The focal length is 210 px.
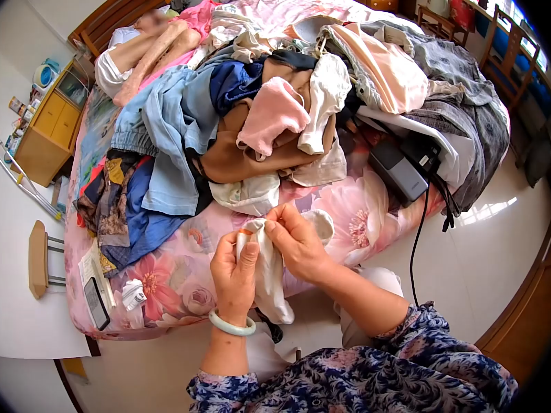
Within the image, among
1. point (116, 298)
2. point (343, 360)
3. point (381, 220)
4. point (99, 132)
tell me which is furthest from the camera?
point (99, 132)

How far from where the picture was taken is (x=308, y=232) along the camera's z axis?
273 millimetres

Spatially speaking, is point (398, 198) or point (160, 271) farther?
point (160, 271)

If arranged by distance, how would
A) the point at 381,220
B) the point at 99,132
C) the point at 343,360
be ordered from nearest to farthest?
the point at 343,360 < the point at 381,220 < the point at 99,132

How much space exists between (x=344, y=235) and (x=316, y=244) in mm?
112

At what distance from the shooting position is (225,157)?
39.4 cm

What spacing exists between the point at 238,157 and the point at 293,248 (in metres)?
0.205

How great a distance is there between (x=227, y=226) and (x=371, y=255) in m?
0.286

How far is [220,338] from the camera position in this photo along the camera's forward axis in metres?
0.264

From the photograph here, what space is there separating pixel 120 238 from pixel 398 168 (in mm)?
623

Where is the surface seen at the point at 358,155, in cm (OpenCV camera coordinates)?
(17.3, -10.4, 40.6)

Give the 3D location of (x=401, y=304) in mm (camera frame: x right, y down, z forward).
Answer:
(207, 158, 269)

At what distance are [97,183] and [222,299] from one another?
53.8 centimetres

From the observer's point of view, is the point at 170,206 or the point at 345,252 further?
the point at 170,206

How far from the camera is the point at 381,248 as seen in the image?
369 mm

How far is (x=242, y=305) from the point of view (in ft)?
0.878

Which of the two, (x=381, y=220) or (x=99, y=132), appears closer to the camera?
(x=381, y=220)

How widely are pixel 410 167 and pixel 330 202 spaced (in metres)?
0.171

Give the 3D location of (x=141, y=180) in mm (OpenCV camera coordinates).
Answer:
(-321, -62, 434)

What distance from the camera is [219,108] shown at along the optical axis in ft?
1.272

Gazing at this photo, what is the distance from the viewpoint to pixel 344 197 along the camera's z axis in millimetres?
379

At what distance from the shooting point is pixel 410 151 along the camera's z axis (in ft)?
1.106

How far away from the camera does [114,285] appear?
425 mm
